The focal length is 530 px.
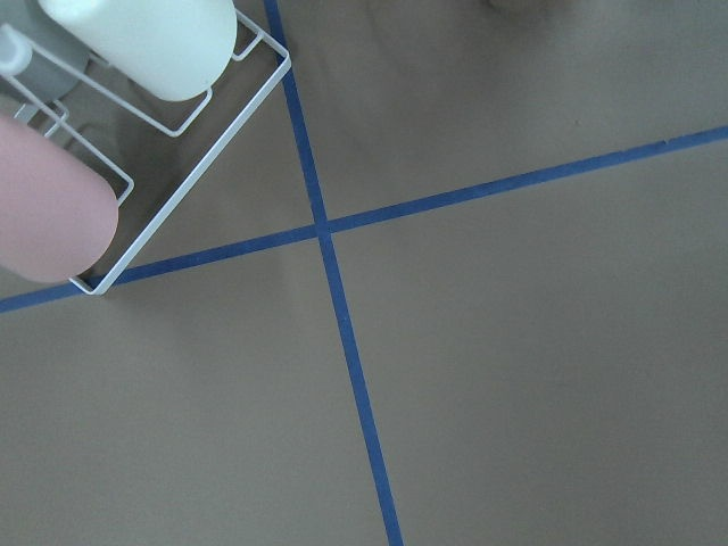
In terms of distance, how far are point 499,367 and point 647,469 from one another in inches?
5.08

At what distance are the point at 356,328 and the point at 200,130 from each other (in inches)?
7.41

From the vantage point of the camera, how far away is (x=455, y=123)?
0.40 m

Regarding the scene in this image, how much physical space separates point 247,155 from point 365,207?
97 millimetres

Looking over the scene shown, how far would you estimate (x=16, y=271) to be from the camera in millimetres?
307

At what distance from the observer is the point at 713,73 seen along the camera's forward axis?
402 millimetres

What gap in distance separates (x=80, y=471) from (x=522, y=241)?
363mm

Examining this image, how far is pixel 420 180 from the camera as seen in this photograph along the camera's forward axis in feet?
1.30

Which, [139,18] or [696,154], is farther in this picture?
[696,154]

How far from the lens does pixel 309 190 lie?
39.5 centimetres

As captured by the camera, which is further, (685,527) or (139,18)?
(685,527)

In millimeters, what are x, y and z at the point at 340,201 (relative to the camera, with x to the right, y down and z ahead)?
(-18, -55, 395)

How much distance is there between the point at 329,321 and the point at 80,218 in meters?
0.17

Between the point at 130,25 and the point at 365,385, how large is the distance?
265mm

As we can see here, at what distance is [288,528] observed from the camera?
0.38 meters

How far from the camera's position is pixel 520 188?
0.40 metres

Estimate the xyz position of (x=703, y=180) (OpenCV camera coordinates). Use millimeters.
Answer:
(255, -72, 397)

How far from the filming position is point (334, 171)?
15.60 inches

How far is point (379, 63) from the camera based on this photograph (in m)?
0.40

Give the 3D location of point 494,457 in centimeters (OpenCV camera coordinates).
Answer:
(9.4, 13.1, 38.3)
